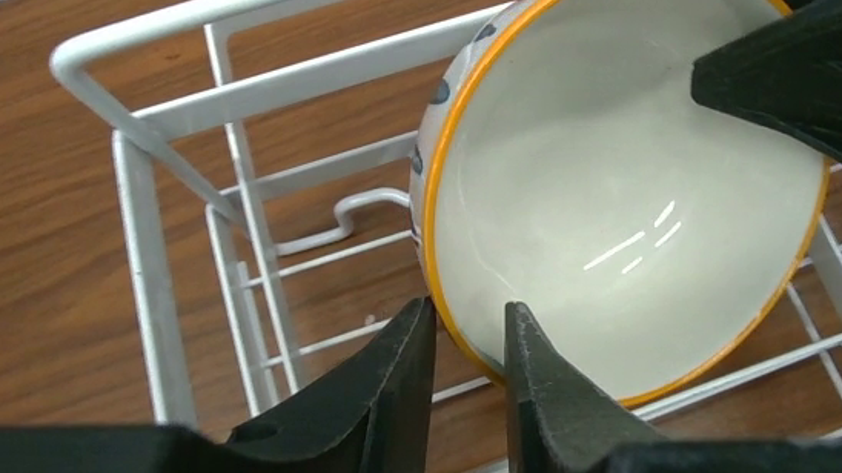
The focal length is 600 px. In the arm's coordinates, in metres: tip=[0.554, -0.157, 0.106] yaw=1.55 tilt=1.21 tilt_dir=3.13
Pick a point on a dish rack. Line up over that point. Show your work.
Dish rack: pixel (145, 134)
Going straight down, the gripper lands at: (468, 315)
Gap right in the picture ≈ -0.077 m
Gap up in the picture ≈ 0.038 m
Picture right, in the arm's axes = (cos(yaw), sin(yaw)) = (cos(1.55), sin(1.55)) = (0.021, 1.000)
Picture up, in the arm's axes = (-sin(yaw), cos(yaw)) = (-1.000, 0.021)
Move = gap right × picture right + gap up × picture up = -0.077 × (0.021, 1.000) + 0.038 × (-1.000, 0.021) = (-0.040, -0.076) m
Target = tip + move = (0.554, -0.157) + (-0.040, -0.076) = (0.514, -0.233) m
Length of the move = √((-0.040)² + (-0.076)²) = 0.086 m
Lined up before the move (within 0.02 m)? 0.086 ≥ 0.02, so no
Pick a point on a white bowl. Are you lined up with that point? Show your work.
White bowl: pixel (578, 192)
Going straight down, the gripper lands at: (468, 315)
Gap right in the picture ≈ 0.029 m
Gap up in the picture ≈ 0.037 m
Picture right, in the arm's axes = (cos(yaw), sin(yaw)) = (cos(1.55), sin(1.55)) = (0.021, 1.000)
Picture up, in the arm's axes = (-sin(yaw), cos(yaw)) = (-1.000, 0.021)
Move = gap right × picture right + gap up × picture up = 0.029 × (0.021, 1.000) + 0.037 × (-1.000, 0.021) = (-0.036, 0.030) m
Target = tip + move = (0.554, -0.157) + (-0.036, 0.030) = (0.518, -0.127) m
Length of the move = √((-0.036)² + 0.030²) = 0.047 m
Lined up (within 0.02 m)? 0.047 ≥ 0.02, so no
